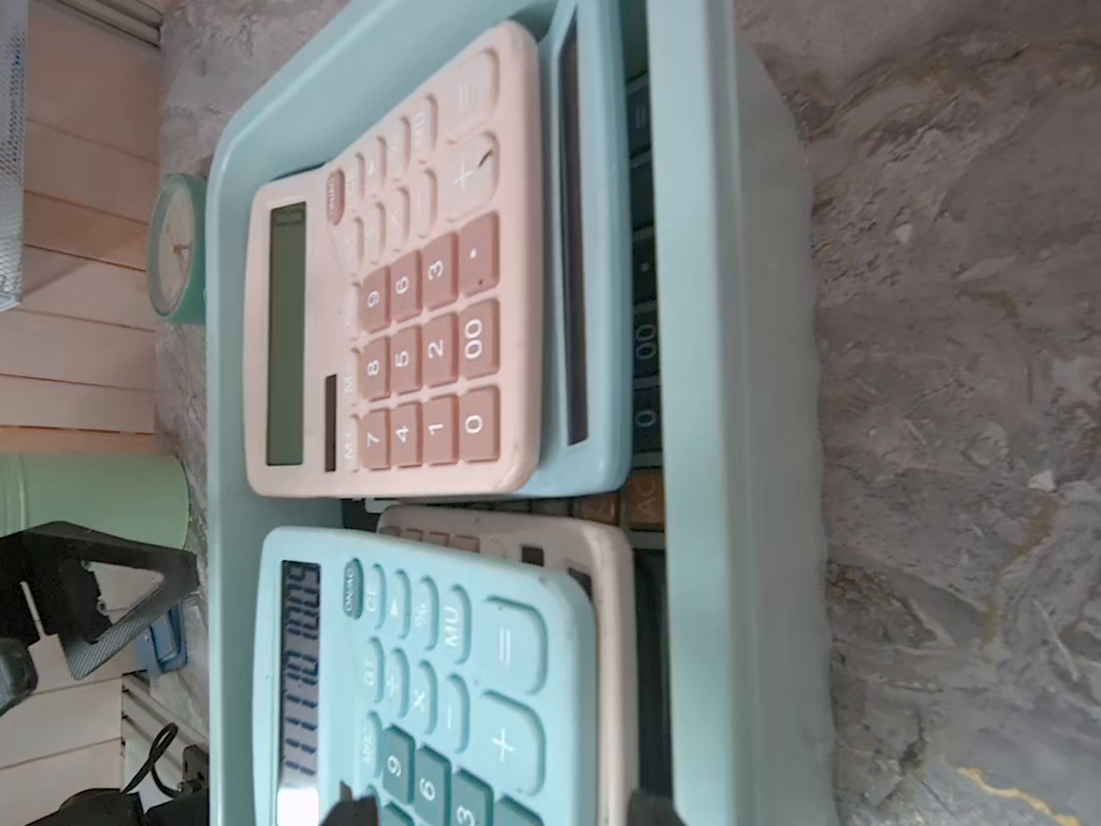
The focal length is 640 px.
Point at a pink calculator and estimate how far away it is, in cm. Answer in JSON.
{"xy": [394, 252], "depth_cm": 20.9}
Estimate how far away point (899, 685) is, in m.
0.221
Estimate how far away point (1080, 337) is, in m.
0.188
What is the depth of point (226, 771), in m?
0.248
